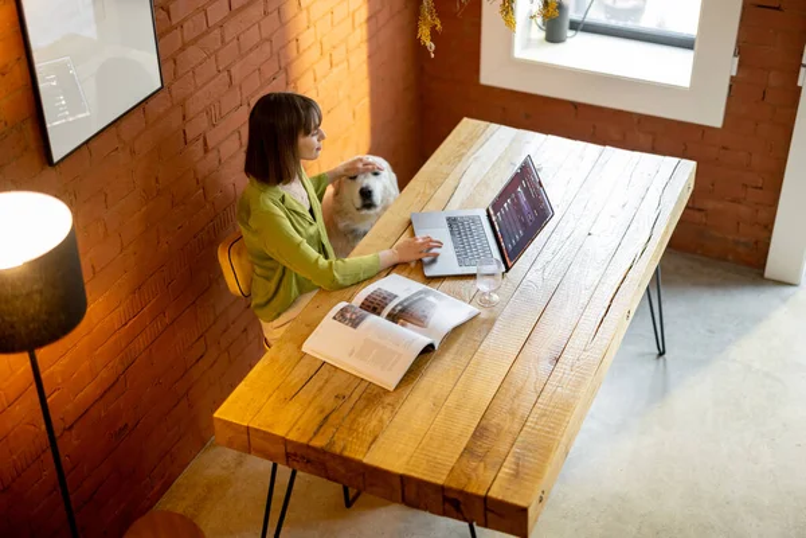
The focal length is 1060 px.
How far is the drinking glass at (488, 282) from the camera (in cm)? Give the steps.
Edge pixels: (491, 257), (485, 307)
Actual span: about 13.7 cm
Span in pixels = sqrt((491 - 485)^2 + (307 - 257)^2) = 50 px
Distance = focal length * actual span / span in pixels = 1060 * 13.7 / 50 = 290.4 cm
